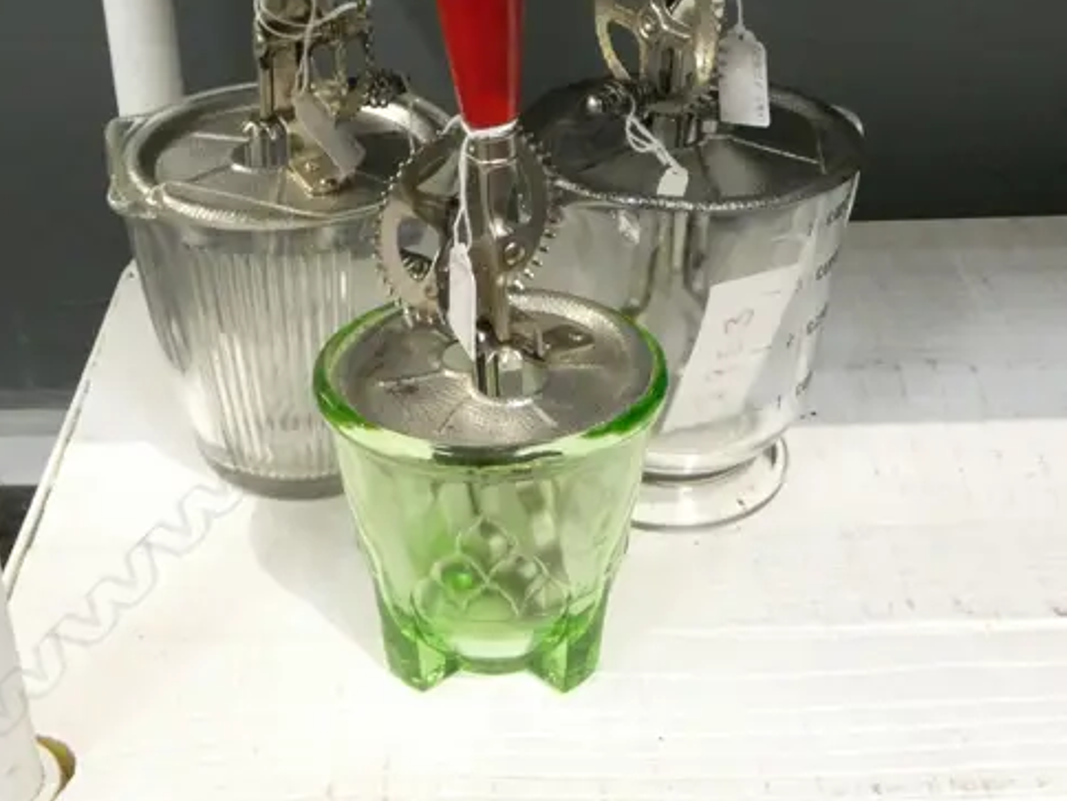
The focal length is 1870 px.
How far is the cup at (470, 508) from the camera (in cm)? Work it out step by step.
Edge pixels: (558, 294), (558, 690)
Real size ≈ 13.6 cm
Apparent size = 690 - 294 = 396 px
Depth = focal length * real size / apparent size = 1870 * 13.6 / 396 = 64.2 cm
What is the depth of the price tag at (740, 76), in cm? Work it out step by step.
Edge pixels: (741, 24), (744, 126)
Real size ≈ 3.9 cm
Apparent size = sqrt((744 - 741)^2 + (126 - 24)^2) = 102 px
Depth = focal length * real size / apparent size = 1870 * 3.9 / 102 = 71.5 cm
